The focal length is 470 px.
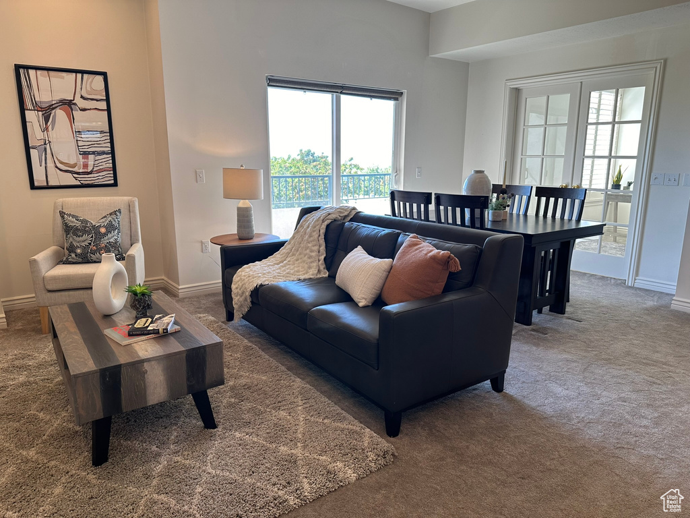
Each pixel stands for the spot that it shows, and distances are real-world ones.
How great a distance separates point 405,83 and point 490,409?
4.08 meters

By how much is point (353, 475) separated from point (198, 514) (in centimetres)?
59

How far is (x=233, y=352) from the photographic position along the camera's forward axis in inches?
120

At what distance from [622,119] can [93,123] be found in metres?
5.08

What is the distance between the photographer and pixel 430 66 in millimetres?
5602

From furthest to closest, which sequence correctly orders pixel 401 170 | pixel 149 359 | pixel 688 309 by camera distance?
1. pixel 401 170
2. pixel 688 309
3. pixel 149 359

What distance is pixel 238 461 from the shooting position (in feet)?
6.39

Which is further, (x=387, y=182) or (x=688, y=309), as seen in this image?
(x=387, y=182)

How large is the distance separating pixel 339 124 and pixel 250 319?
2.62 metres

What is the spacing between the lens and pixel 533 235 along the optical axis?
332 centimetres

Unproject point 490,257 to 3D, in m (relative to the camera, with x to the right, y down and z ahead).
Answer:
(0.74, -0.01, 2.39)

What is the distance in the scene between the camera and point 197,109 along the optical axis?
4.12 meters

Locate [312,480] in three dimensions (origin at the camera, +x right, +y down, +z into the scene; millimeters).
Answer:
(-125, 862, 1834)

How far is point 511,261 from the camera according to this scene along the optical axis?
2418 mm

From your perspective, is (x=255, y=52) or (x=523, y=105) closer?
(x=255, y=52)

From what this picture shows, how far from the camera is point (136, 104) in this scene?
167 inches

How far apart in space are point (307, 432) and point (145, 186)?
3151 millimetres

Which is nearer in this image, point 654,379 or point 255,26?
point 654,379

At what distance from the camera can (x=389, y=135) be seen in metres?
5.54

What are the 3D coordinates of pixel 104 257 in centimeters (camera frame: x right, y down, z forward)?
(-126, -1, 246)

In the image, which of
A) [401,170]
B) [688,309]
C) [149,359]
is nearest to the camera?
[149,359]

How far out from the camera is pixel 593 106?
5.02 meters

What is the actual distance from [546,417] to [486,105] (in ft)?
14.8
